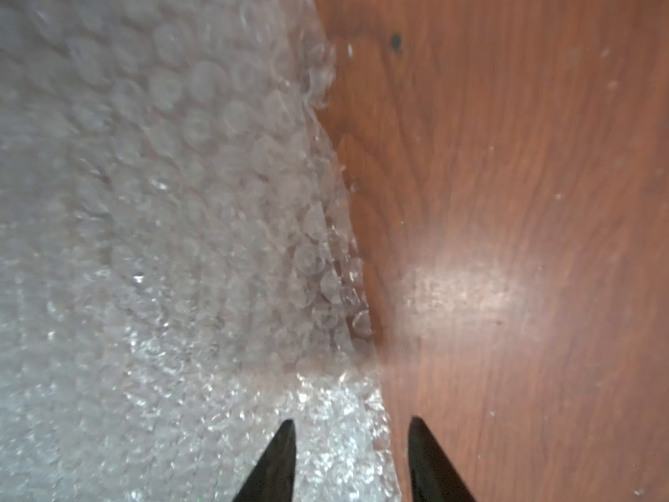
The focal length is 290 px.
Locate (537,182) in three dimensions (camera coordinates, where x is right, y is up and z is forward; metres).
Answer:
(0.061, 0.019, 0.084)

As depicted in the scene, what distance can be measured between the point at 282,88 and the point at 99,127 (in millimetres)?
49

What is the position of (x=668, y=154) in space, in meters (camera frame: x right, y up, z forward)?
(0.098, 0.027, 0.080)

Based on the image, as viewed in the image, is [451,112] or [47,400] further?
[47,400]

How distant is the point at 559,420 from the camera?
0.381 feet

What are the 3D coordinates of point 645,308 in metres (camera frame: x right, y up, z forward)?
(0.111, -0.019, 0.097)

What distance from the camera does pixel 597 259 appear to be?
3.60 inches

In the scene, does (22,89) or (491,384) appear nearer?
(22,89)

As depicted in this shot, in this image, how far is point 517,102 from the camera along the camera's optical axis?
0.254ft

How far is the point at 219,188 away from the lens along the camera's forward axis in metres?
0.088

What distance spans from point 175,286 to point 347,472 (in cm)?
10.2

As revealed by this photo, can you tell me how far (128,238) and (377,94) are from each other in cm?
8.2

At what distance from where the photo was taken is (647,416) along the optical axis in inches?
4.50

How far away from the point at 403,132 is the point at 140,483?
16.8 cm

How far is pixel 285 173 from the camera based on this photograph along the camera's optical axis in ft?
0.281

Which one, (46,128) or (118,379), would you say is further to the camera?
(118,379)

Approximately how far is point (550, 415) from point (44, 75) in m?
0.195

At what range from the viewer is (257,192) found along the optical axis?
8.8 cm

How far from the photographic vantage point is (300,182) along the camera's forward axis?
86mm

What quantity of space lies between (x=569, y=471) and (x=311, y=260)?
15.2cm

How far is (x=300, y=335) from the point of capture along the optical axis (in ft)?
0.342
